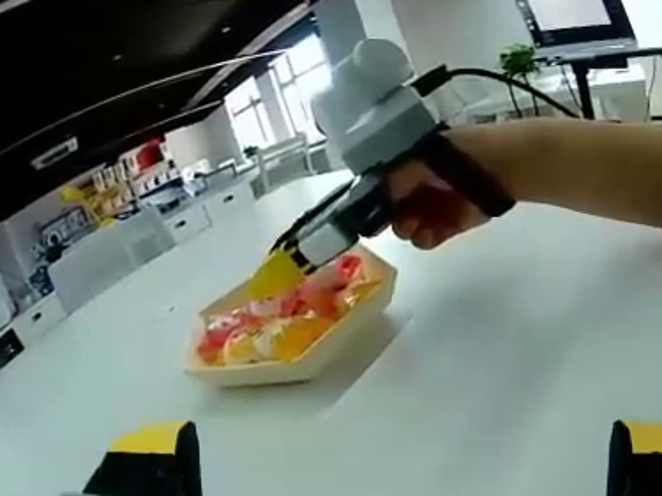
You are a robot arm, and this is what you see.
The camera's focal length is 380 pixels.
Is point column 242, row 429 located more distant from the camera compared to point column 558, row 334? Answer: Yes.
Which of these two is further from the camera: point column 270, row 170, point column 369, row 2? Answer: Point column 369, row 2.
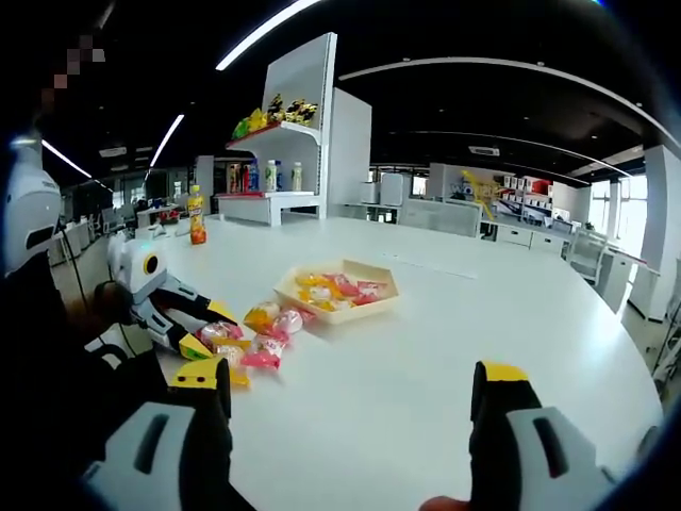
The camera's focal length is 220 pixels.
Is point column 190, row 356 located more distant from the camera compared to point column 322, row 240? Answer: No.
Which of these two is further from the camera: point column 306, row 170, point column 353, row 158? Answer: Point column 353, row 158.
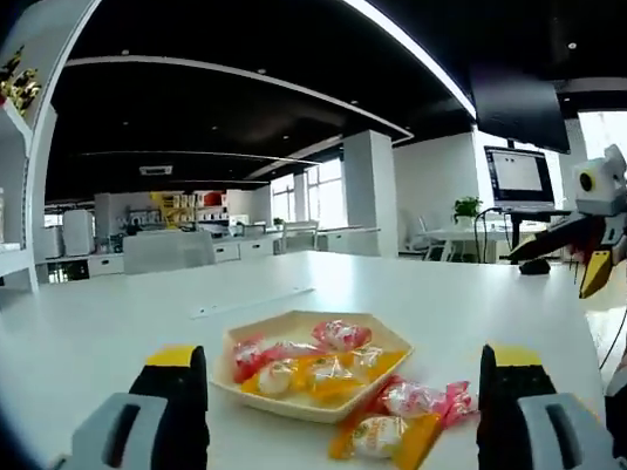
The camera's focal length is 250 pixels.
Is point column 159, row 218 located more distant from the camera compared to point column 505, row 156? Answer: Yes.
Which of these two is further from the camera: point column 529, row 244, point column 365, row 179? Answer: Point column 365, row 179.
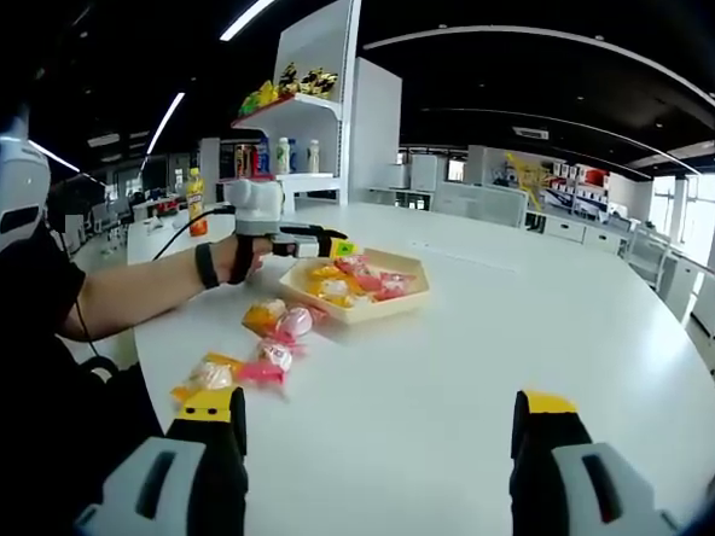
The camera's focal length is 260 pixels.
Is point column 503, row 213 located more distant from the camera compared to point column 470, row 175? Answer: No.
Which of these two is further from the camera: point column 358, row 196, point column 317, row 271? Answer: Point column 358, row 196.
